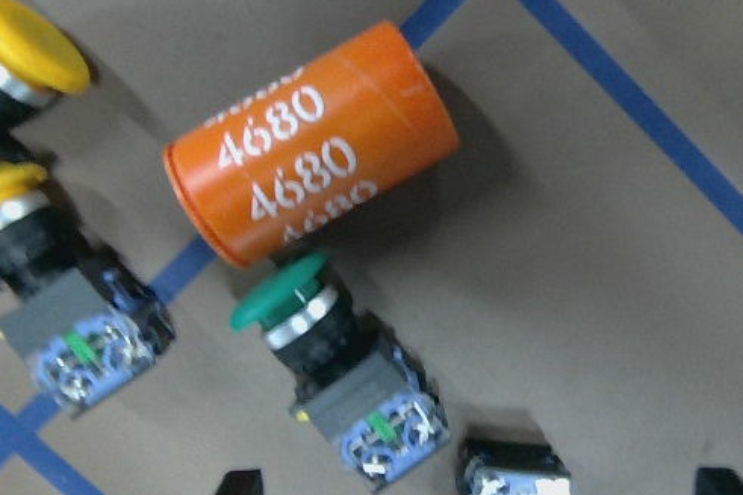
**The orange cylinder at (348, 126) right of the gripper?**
no

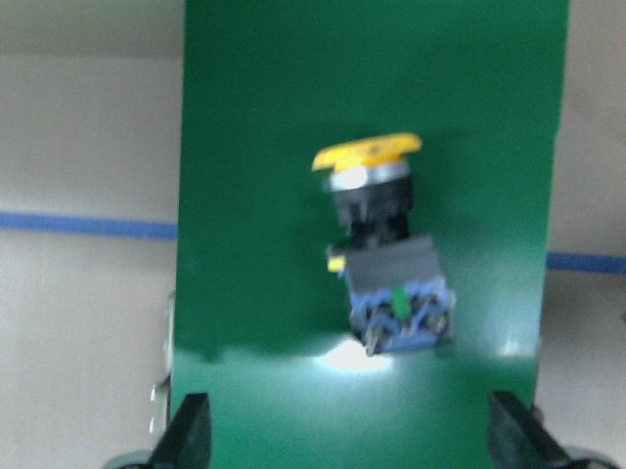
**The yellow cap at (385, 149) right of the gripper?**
yes

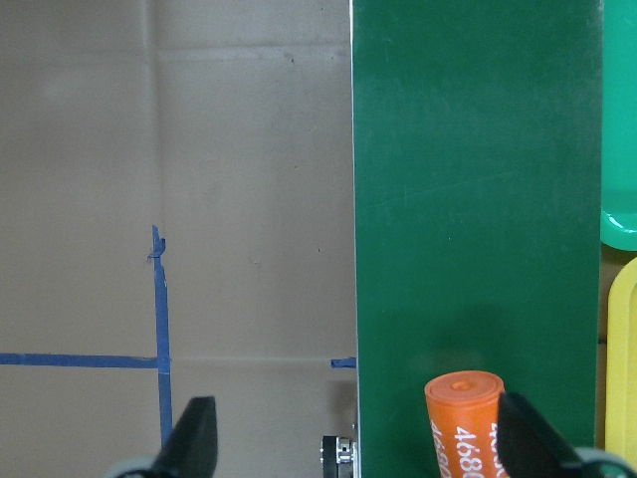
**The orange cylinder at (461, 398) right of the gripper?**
yes

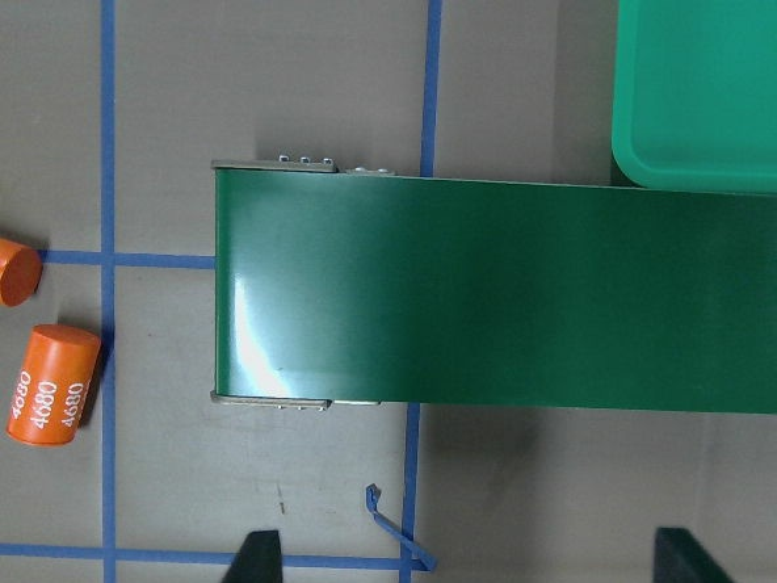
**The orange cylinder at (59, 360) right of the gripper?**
no

